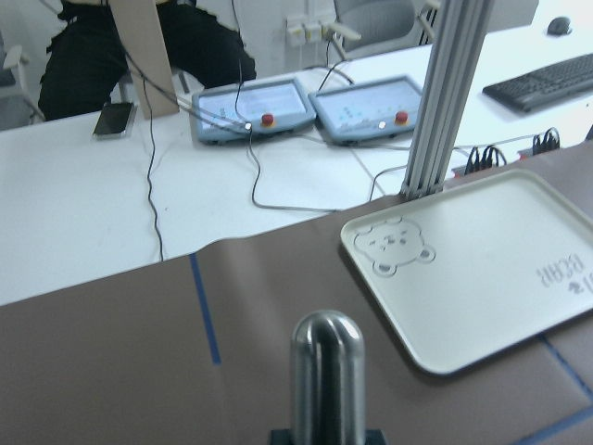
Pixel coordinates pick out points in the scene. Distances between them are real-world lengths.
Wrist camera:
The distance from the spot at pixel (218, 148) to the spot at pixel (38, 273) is 47.1 centimetres.
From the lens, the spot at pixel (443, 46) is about 56.3 centimetres away.
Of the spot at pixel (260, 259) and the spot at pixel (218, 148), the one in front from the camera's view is the spot at pixel (260, 259).
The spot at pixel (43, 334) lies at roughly 57.1 centimetres from the camera.
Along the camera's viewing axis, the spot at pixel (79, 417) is 49.2 centimetres out.
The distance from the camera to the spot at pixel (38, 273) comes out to 78.5 centimetres.
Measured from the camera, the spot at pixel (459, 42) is 55.8 centimetres away.
